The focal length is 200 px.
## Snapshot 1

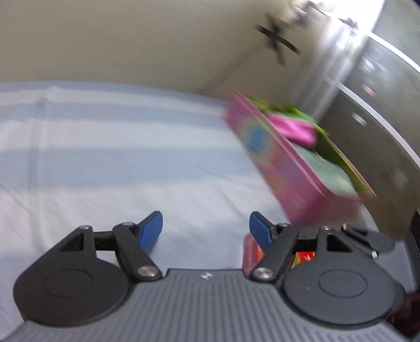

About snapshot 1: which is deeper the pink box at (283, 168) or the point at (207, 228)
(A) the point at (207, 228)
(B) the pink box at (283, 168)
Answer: (B) the pink box at (283, 168)
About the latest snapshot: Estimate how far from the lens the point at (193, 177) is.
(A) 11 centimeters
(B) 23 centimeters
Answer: (B) 23 centimeters
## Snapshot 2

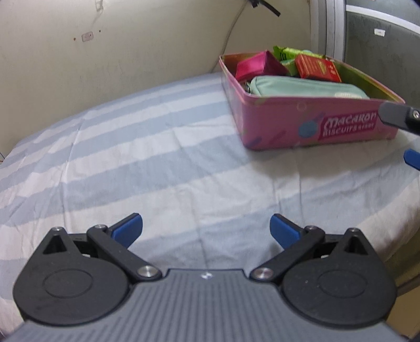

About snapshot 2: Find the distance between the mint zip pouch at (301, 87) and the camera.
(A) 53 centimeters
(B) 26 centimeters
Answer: (B) 26 centimeters
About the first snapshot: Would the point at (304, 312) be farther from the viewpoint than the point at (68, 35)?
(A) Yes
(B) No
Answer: (B) No
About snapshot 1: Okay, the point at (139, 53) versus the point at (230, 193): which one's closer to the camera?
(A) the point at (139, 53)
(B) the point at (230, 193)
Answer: (B) the point at (230, 193)
